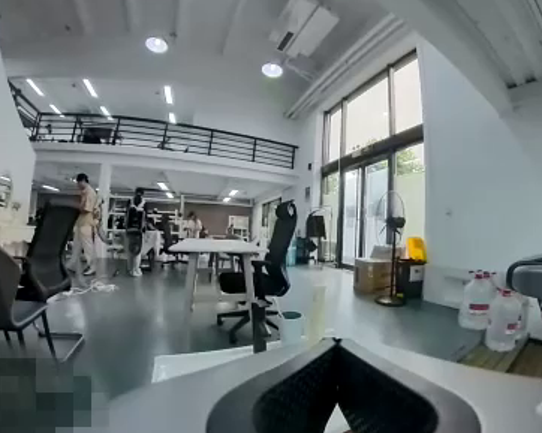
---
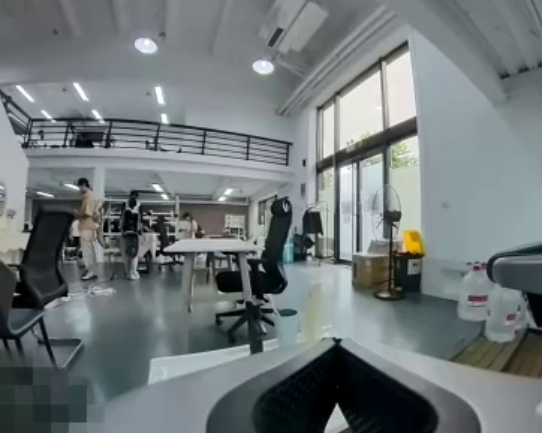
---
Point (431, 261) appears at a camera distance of 2.4 m.
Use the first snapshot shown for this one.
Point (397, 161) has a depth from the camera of 3.6 m.
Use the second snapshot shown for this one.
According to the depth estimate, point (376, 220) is 3.8 m from the camera.
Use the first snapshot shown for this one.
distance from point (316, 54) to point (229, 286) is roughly 5.8 m
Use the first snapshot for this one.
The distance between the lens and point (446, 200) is 2.3 m.
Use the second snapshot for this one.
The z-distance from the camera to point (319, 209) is 5.5 m.
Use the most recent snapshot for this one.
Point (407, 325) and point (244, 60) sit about 6.8 m from each other.
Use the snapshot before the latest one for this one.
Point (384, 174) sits 3.9 m from the camera.
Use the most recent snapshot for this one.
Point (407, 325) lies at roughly 1.6 m from the camera.
